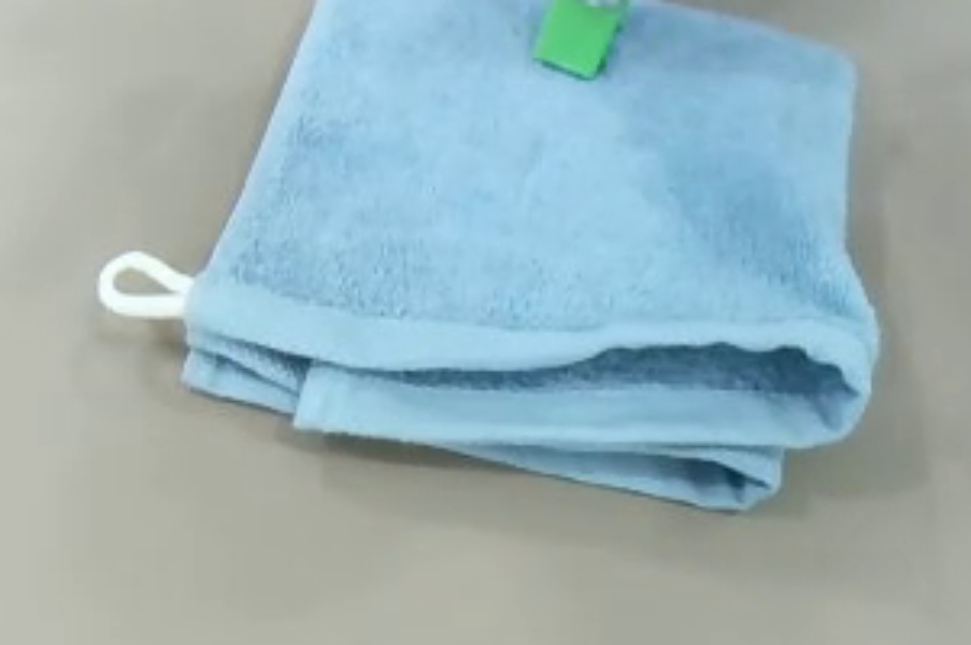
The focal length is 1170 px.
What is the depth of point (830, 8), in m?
0.433
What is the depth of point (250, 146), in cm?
36.8
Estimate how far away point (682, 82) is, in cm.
38.6
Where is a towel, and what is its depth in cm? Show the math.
Position in the image: (495, 256)
Edges: (249, 171), (861, 289)
Size in pixels = √((861 − 249)² + (289 − 171)²) = 623 px
Actual size ≈ 19.2 cm
Depth = focal length × actual size / size in pixels = 1170 × 19.2 / 623 = 36.1 cm
